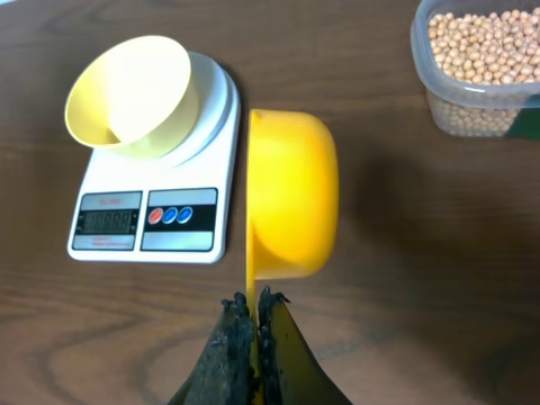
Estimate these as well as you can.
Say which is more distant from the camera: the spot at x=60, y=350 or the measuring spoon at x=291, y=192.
the spot at x=60, y=350
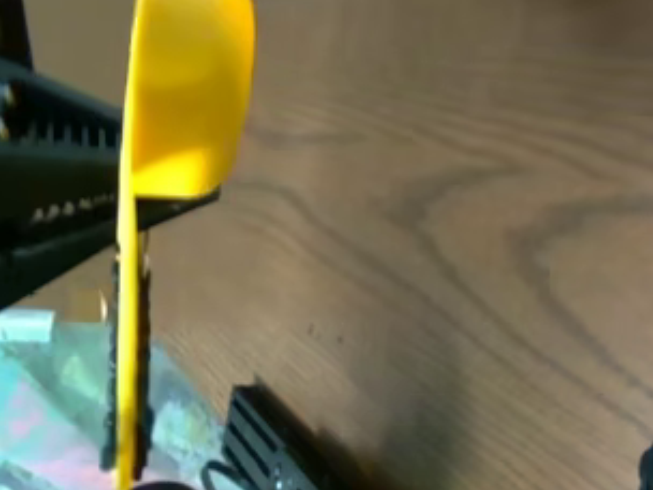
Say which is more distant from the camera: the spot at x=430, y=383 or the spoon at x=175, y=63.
the spot at x=430, y=383
